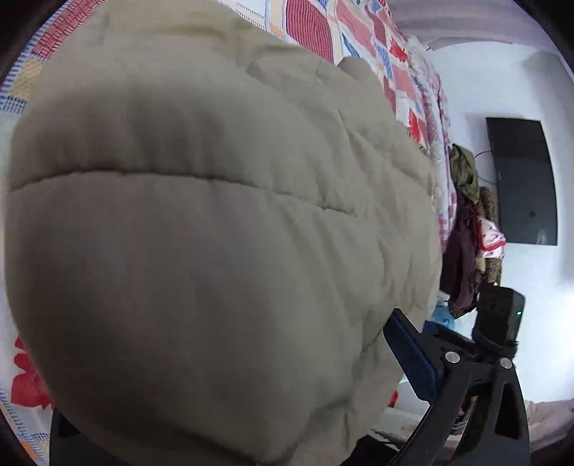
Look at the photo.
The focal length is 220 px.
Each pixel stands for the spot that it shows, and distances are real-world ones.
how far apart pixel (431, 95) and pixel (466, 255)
71.5 cm
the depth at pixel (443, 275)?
69.9 cm
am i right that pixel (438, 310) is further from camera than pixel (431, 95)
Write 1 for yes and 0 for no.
1
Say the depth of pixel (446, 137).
72.3 cm
